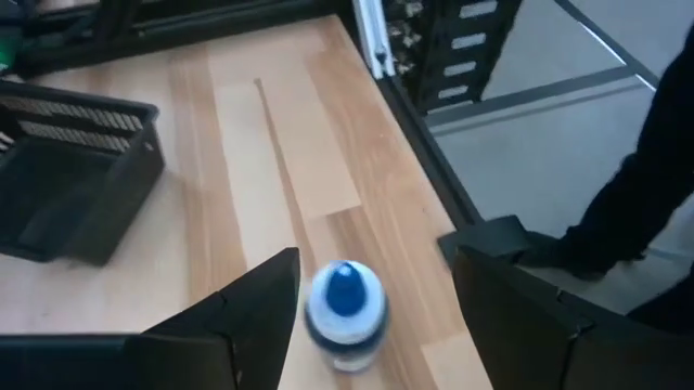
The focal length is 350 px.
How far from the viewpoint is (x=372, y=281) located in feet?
0.41

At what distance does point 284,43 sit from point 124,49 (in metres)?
0.16

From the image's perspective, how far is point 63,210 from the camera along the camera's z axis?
0.839ft

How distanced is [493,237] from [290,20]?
0.32 m

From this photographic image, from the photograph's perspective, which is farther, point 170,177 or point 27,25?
point 27,25

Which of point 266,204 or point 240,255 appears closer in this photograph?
point 240,255

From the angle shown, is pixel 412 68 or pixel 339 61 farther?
pixel 412 68

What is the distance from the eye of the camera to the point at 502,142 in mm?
1290

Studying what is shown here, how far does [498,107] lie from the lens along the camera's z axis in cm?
138.8

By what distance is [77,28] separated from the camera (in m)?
0.32

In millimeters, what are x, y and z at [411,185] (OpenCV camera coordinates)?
(48, -10, 271)

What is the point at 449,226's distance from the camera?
25.1 cm

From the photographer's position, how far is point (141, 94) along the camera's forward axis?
0.33 meters

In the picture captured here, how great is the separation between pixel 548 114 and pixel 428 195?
53.36 inches

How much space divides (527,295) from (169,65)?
1.256ft

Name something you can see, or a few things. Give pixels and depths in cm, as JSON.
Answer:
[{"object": "blue cap", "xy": [346, 306], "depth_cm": 11.7}]

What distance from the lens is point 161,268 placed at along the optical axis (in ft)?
0.77

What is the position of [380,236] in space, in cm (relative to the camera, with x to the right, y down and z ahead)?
(2.2, 2.7, 24.7)
